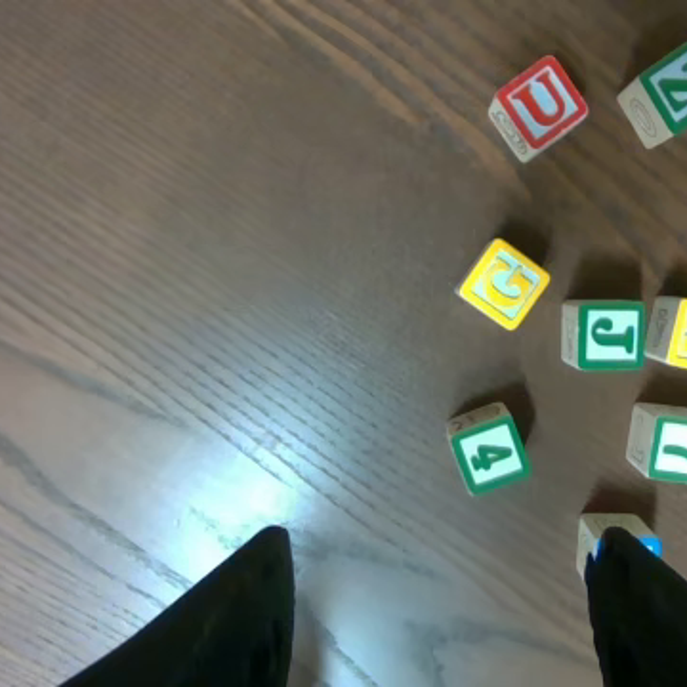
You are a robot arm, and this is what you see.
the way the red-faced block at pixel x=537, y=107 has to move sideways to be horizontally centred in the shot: left.
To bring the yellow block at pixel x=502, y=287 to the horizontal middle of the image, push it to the left.
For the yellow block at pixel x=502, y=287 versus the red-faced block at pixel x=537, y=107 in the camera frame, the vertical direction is down.
